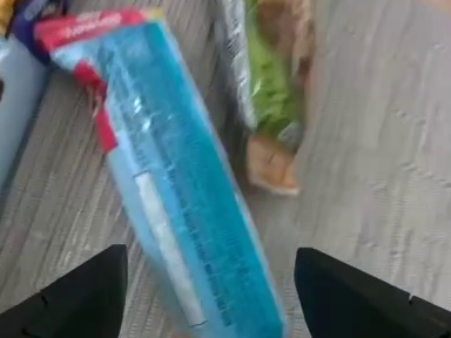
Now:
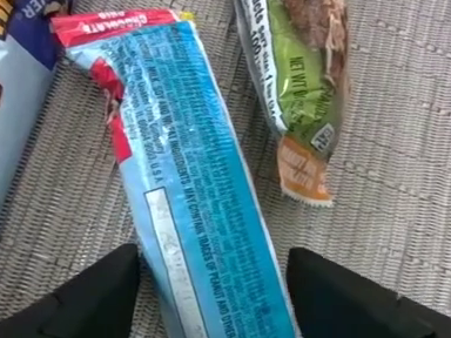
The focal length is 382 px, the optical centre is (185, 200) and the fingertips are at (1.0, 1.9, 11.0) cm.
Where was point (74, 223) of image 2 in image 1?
[66, 207]
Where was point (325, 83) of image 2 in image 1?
[291, 87]
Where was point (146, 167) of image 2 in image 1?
[132, 154]
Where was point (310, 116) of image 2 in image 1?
[276, 115]
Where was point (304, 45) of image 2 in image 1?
[275, 51]
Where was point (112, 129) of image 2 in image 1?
[98, 122]
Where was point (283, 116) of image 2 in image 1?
[253, 115]
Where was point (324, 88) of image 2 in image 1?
[289, 91]
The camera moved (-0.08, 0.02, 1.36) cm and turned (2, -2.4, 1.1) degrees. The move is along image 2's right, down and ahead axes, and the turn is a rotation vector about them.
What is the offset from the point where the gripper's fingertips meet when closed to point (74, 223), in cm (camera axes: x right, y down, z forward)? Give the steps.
In image 1: (66, 207)
Lens distortion: small
Corrected for the turn = (66, 207) rotated by (-2, 2.4, -1.1) degrees = (83, 222)
Parallax in x = 83 - 74 = 9 px, too small to triangulate
Depth ≈ 10.8 cm
Right of the camera = (x - centre x) · depth / focal length = (74 - 185) · 10.8 / 382 = -3.1 cm
Down from the camera = (y - centre y) · depth / focal length = (223 - 200) · 10.8 / 382 = 0.7 cm
From the fingertips = (right, down, depth) - fingertips = (-3.1, 0.7, 10.8) - (1.0, 1.9, 11.0) = (-4.1, -1.2, -0.2) cm
If I closed now, would that point be between the fingertips? maybe
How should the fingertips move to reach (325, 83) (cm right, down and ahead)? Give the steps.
In image 1: (291, 87)
Lens distortion: small
Corrected for the turn = (291, 87) rotated by (-2, 2.4, -1.1) degrees = (305, 98)
Parallax in x = 305 - 325 = -20 px
Pixels from centre = 305 - 185 = 120 px
Depth = (focal length · move right - pixels from centre · move ahead) / parallax = (382 · (-0.08) - 120 · 1.36) / (-20) = (-30.56 - 163.2) / (-20) = -193.76 / (-20) = 9.7 cm
Right of the camera = (x - centre x) · depth / focal length = (325 - 185) · 9.7 / 382 = 3.6 cm
Down from the camera = (y - centre y) · depth / focal length = (83 - 200) · 9.7 / 382 = -3.0 cm
From the fingertips = (right, down, depth) - fingertips = (3.6, -3.0, 9.7) - (1.0, 1.9, 11.0) = (2.6, -4.9, -1.3) cm
If I closed now, would that point be between the fingertips? no
